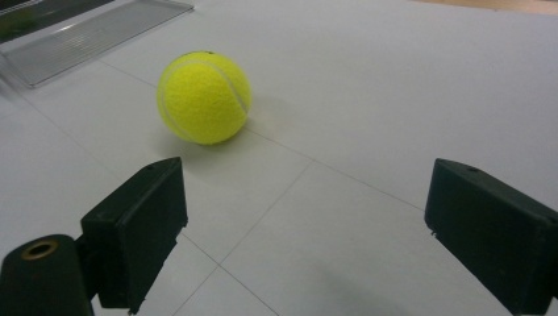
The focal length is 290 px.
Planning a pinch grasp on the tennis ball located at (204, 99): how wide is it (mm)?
63 mm

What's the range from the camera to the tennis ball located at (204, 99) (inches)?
7.1 in

